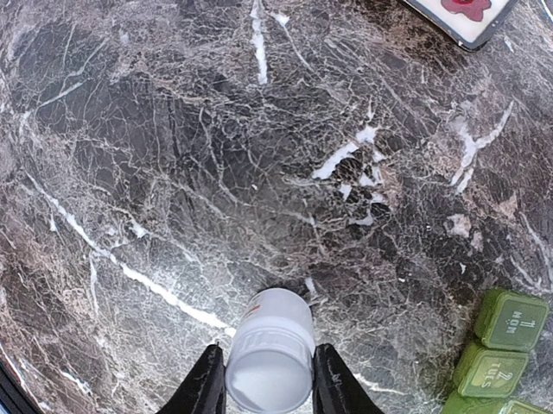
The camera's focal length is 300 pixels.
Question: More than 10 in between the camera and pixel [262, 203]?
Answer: No.

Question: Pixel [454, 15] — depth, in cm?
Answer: 11.2 cm.

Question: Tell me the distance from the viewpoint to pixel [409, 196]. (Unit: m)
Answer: 0.132 m.

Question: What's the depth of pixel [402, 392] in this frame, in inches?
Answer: 5.2 in.

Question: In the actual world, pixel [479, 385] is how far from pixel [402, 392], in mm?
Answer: 45 mm.

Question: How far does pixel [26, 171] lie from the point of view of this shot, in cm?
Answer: 16.2 cm.

